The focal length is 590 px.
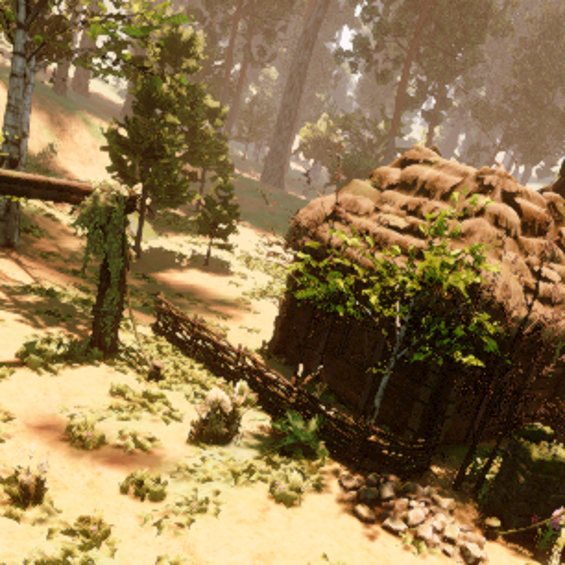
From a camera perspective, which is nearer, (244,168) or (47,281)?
(47,281)

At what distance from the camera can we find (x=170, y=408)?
12.4 metres

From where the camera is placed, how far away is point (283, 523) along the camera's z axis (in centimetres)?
908

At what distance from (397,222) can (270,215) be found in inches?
1123

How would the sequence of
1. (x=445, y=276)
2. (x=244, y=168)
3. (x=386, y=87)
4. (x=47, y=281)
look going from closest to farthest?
(x=445, y=276), (x=47, y=281), (x=244, y=168), (x=386, y=87)

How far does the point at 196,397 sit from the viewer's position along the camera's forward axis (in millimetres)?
13124

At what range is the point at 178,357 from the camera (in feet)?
51.1

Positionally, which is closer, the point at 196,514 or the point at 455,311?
the point at 196,514

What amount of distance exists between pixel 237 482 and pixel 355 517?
2108mm

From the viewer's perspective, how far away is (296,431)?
1170 centimetres

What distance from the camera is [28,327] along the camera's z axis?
14.5 meters

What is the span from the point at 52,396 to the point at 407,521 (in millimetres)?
6984

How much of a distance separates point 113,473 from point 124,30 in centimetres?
1514

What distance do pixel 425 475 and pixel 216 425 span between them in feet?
14.6

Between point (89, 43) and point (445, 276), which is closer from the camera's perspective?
point (445, 276)

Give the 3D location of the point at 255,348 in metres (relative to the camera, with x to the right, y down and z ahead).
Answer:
(-0.68, 2.03, 17.83)

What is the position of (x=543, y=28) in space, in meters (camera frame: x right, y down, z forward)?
(24.44, -23.03, 56.29)

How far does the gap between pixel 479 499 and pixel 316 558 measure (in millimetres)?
4444

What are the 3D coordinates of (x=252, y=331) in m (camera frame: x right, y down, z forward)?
(-0.84, 1.68, 19.31)

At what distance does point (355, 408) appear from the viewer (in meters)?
15.0

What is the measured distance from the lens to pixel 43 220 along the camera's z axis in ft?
80.4

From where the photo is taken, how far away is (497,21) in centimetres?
5493

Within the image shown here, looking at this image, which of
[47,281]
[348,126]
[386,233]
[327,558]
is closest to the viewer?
[327,558]
